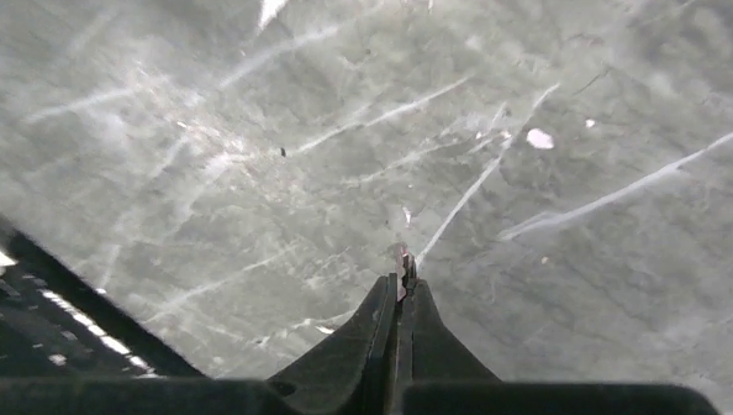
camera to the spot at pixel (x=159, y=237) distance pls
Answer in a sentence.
The camera sees the spot at pixel (x=159, y=237) at a depth of 7.1 inches.
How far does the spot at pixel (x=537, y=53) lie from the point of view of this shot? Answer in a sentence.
Looking through the camera, the spot at pixel (x=537, y=53) is about 6.0 inches away.
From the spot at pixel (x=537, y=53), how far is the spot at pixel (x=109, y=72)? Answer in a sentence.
The straight-line distance between the spot at pixel (x=537, y=53) and the spot at pixel (x=109, y=72) is 5.1 inches.
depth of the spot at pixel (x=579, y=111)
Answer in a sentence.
The distance between the lens and the spot at pixel (x=579, y=111) is 6.1 inches.
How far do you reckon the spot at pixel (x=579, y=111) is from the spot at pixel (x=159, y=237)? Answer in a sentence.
The spot at pixel (x=579, y=111) and the spot at pixel (x=159, y=237) are 5.4 inches apart.
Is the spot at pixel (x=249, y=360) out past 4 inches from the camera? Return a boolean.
True
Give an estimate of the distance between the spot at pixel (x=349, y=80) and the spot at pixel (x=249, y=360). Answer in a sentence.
The spot at pixel (x=249, y=360) lies at a distance from the spot at pixel (x=349, y=80) of about 3.9 inches.
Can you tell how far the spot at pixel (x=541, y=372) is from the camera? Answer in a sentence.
From where the picture was taken, the spot at pixel (x=541, y=372) is about 6.8 inches away.
